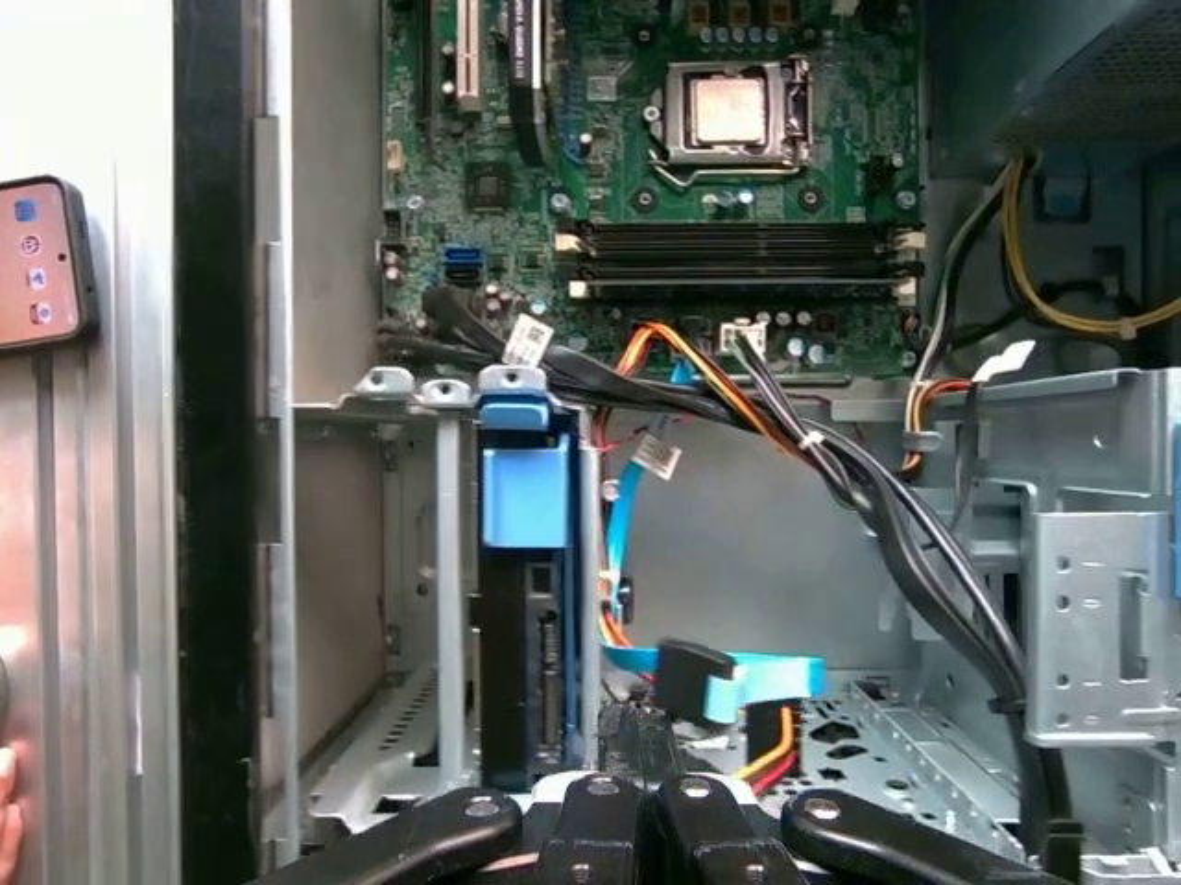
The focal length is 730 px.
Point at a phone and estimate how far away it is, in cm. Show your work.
Location: (47, 268)
Edge pixels: (48, 176), (48, 345)
Apparent size = 345 - 176 = 169 px
Physical size: about 8.0 cm
Depth = focal length * physical size / apparent size = 730 * 8.0 / 169 = 34.6 cm
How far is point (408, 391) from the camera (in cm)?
19.2
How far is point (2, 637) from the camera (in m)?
0.355
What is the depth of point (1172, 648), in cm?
18.5
